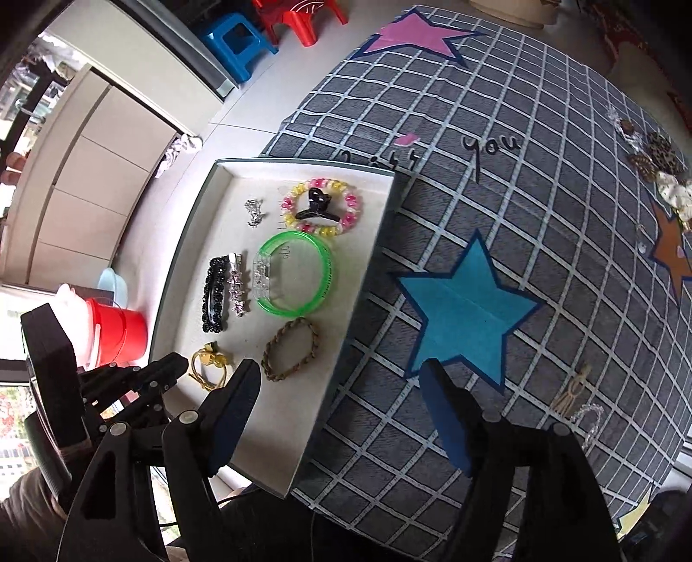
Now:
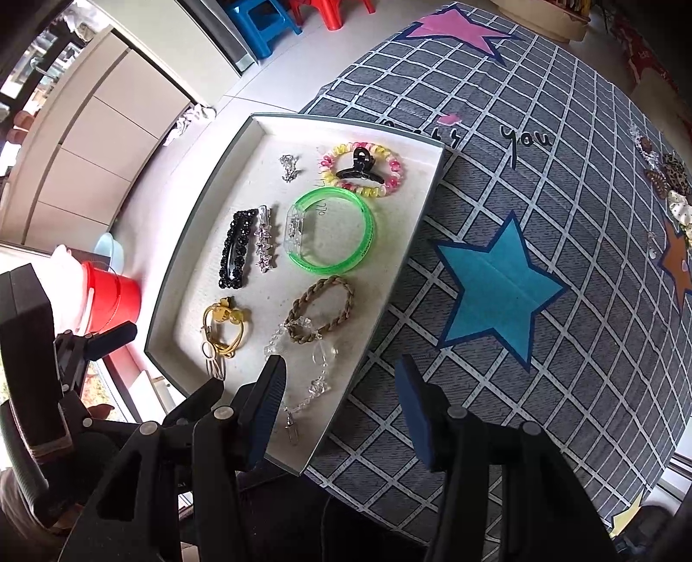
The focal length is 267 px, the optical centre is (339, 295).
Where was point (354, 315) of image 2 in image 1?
[319, 354]
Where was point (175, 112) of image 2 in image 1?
[163, 144]
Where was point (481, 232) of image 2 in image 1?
[442, 258]
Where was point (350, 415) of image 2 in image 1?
[328, 443]
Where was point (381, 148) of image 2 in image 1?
[337, 182]
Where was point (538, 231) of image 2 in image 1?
[506, 248]
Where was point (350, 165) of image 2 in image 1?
[307, 206]
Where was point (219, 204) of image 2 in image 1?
[197, 250]
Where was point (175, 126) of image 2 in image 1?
[165, 157]
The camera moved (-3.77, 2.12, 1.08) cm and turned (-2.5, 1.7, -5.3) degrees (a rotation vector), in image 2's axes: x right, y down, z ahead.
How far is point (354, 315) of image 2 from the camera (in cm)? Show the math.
In image 1: (319, 354)
Lens distortion: small
With the camera's turn undone = (319, 354) rotated by (2.5, -1.7, 5.3) degrees = (306, 340)
Disparity in x = 306 − 354 = -48 px
Pixels from centre = 306 − 339 = -33 px
Depth = (focal length × move right − pixels from centre × move ahead) ÷ disparity = (267 × (-3.77) − (-33) × 1.08) ÷ (-48) = (-1006.59 − (-35.64)) ÷ (-48) = -970.95 ÷ (-48) = 20.2 cm
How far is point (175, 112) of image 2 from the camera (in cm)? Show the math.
In image 1: (163, 144)
Lens distortion: too large to triangulate
Depth ≈ 103.3 cm
